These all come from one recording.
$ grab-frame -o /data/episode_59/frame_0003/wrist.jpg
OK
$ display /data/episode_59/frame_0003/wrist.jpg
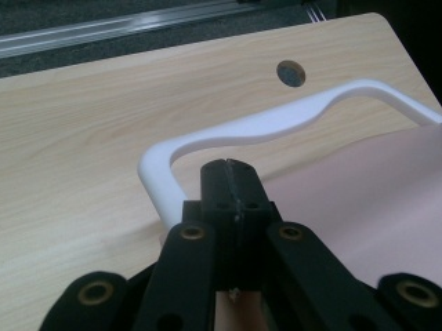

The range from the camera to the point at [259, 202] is 8.6 cm.
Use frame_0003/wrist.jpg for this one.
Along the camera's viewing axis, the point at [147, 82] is 40.5 cm out.
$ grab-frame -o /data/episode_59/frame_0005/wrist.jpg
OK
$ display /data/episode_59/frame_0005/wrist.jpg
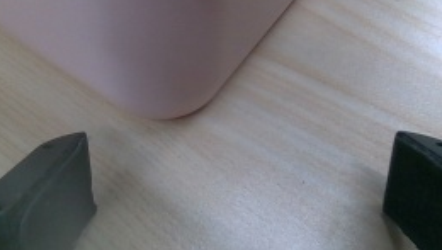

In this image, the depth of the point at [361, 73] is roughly 12.8 cm.
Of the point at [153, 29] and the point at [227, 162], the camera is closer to the point at [153, 29].
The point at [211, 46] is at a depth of 8.6 cm.
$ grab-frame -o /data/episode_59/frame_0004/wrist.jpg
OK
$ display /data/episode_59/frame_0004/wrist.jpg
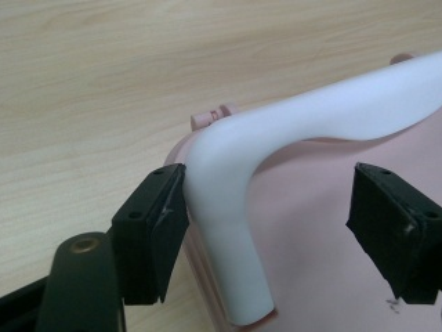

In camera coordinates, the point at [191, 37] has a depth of 30.8 cm.
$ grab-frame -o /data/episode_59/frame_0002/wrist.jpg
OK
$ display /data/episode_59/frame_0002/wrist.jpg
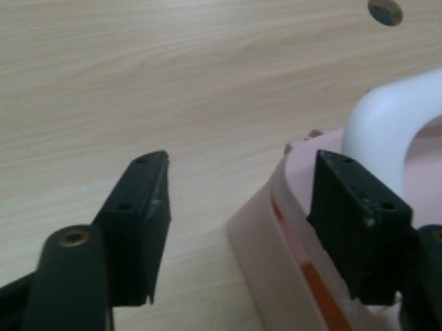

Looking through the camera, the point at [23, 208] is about 27.5 cm away.
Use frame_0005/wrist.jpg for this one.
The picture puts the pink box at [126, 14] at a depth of 6.9 cm.
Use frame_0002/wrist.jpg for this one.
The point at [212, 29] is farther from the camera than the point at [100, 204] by 8.4 cm.
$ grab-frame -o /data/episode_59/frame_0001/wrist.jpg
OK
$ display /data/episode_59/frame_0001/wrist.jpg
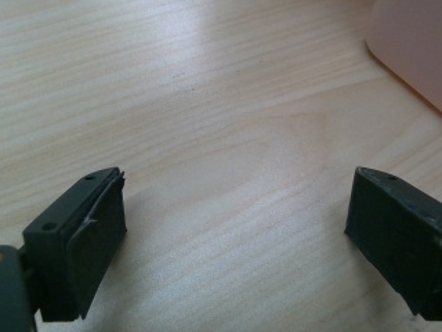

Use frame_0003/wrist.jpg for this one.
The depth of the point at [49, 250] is 30.9 cm.
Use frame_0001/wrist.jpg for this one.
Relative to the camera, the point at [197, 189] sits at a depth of 11.1 cm.
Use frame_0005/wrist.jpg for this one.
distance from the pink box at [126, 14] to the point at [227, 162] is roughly 5.6 cm
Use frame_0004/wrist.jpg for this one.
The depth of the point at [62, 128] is 26.2 cm.
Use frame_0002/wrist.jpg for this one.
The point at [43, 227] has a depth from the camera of 27.5 cm.
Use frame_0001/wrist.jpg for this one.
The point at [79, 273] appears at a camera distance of 6.1 cm.
